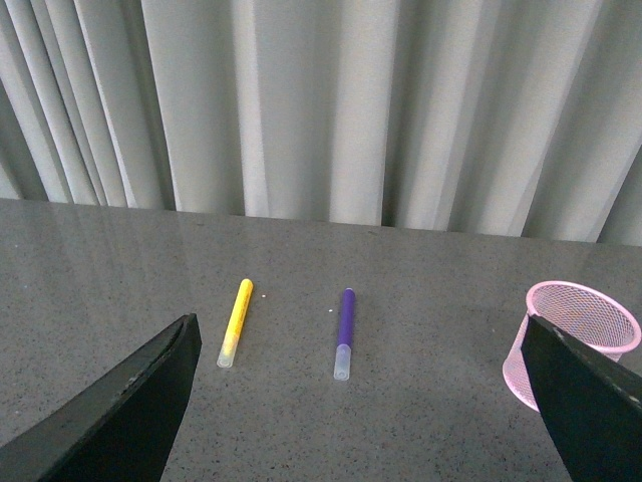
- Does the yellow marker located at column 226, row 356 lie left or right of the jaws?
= left
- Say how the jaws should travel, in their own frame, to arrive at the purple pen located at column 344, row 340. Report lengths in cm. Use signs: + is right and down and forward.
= 1.7, 23.7, 24.9
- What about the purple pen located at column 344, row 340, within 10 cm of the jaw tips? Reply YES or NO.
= NO
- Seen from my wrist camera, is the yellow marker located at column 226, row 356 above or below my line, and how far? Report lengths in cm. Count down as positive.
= 23.8
